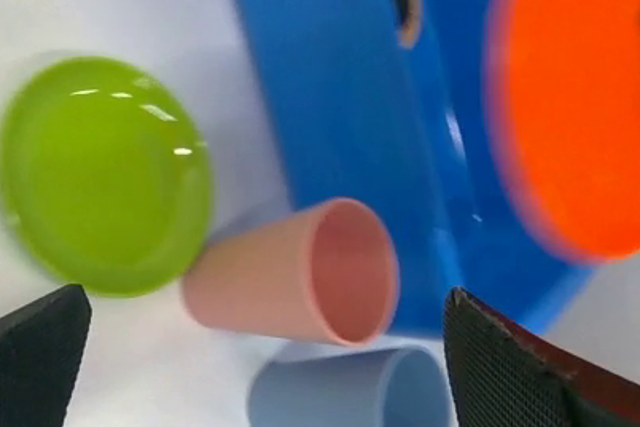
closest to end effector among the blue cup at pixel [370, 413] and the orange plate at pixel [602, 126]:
orange plate
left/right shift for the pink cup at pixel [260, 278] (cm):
left: 1.1
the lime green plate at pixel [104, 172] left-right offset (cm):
left: 11.0
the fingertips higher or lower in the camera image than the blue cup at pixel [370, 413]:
higher
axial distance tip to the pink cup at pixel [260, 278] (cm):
12.8
